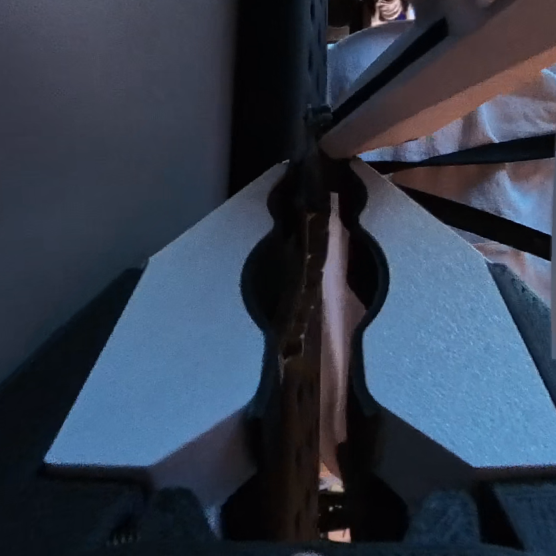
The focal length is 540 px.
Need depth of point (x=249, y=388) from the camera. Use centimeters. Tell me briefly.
Looking through the camera, point (x=249, y=388) is about 7.7 centimeters away.
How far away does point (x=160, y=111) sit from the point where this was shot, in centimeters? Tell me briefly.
From the viewpoint of this photo, point (x=160, y=111) is 12.9 centimeters away.
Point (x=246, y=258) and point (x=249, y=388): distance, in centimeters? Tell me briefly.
The Euclidean distance from point (x=246, y=258) to point (x=249, y=388) measures 2.9 centimeters.
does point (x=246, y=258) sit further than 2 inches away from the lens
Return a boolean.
true
